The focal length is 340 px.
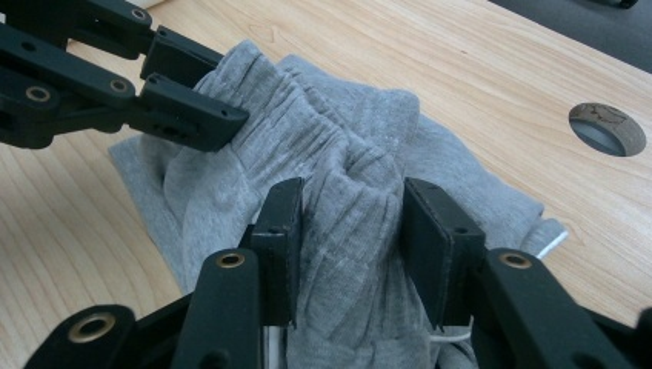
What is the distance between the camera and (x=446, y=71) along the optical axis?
259 mm

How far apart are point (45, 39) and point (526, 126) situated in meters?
0.272

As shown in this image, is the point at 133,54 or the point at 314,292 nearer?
the point at 314,292

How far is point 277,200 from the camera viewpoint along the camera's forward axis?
0.087 m

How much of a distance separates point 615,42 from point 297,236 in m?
1.718

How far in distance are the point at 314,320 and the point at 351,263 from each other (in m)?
0.019

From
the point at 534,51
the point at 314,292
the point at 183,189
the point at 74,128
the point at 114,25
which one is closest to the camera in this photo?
the point at 314,292

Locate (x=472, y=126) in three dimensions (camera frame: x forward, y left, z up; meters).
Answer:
(0.230, -0.102, 0.040)

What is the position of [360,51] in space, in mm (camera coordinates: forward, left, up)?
(269, -29, 107)

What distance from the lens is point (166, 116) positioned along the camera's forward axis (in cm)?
11.3

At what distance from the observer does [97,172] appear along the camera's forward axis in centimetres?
20.2

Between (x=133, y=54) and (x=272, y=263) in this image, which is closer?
(x=272, y=263)

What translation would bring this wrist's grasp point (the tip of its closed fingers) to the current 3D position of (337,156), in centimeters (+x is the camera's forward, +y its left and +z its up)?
(-0.6, 0.5, 1.5)

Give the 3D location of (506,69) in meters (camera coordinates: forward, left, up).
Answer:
(0.263, -0.144, 0.091)

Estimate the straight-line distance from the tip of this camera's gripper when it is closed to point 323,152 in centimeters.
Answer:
2.3

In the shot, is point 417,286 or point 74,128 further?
point 74,128

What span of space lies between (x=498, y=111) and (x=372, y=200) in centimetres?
19.3

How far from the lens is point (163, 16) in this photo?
28.7cm

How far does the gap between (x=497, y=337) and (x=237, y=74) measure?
118 mm

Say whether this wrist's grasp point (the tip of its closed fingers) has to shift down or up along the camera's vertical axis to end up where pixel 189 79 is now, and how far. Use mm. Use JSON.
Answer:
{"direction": "up", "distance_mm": 54}

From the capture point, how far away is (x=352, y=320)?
3.62 inches

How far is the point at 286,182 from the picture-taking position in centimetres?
9.8

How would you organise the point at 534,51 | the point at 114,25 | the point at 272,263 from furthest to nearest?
the point at 534,51 → the point at 114,25 → the point at 272,263

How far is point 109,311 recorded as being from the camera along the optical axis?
5.7cm

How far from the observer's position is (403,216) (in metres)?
0.096

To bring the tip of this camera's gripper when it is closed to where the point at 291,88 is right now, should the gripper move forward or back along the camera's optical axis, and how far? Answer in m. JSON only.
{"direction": "forward", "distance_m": 0.028}

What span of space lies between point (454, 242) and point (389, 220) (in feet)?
0.077
